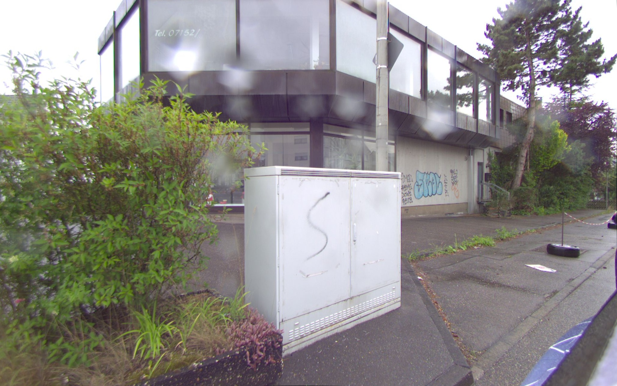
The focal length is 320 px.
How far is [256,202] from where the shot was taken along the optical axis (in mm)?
2779

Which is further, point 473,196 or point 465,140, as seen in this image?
point 473,196

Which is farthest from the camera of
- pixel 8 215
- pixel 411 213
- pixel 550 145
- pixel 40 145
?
pixel 550 145

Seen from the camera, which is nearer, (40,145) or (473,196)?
(40,145)

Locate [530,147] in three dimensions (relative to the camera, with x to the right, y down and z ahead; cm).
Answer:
(1345, -237, 1897)

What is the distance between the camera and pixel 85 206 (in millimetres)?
1969

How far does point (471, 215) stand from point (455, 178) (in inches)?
78.0

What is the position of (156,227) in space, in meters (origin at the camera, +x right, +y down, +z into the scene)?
(-3.85, 0.96, 8.32)

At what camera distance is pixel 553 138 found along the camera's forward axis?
18970 millimetres

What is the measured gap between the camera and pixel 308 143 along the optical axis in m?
10.4

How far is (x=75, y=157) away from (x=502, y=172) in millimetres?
22915

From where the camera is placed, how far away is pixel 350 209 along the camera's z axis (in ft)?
10.2

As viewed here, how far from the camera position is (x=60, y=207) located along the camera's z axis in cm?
195

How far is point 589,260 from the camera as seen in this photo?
680 centimetres

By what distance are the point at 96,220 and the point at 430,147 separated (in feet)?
50.2

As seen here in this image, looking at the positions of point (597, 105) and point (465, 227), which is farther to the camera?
point (597, 105)

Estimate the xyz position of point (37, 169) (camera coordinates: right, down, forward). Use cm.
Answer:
(-133, -10, 159)

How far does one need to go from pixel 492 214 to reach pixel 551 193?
837cm

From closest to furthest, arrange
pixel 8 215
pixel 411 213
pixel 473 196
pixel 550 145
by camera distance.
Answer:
pixel 8 215
pixel 411 213
pixel 473 196
pixel 550 145

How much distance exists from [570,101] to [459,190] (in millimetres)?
18729

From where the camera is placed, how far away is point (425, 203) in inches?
586

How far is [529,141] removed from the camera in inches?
718

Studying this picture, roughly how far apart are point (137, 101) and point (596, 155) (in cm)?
3091
